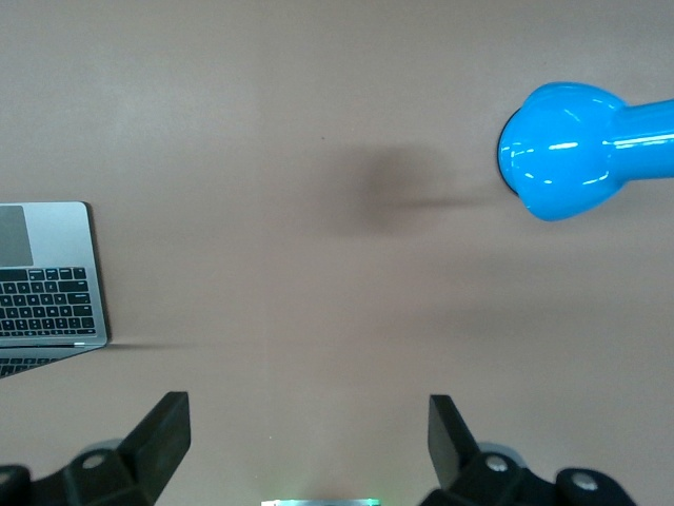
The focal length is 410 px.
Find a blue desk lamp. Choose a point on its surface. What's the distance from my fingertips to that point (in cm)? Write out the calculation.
Where the fingertips would meet: at (312, 403), depth ≈ 16.4 cm
Blue desk lamp: at (573, 148), depth ≈ 30.1 cm
Forward = object depth − fingertip depth = 30.1 − 16.4 = 13.7 cm
Right of the fingertips ≈ 18.5 cm
Down from the fingertips ≈ -13.9 cm
Distance = √(forward² + right² + down²) = √(13.7² + 18.5² + (-13.9)²) = 26.9 cm
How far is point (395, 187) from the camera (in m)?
0.565
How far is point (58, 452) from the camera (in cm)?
64.1
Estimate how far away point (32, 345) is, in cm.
59.2
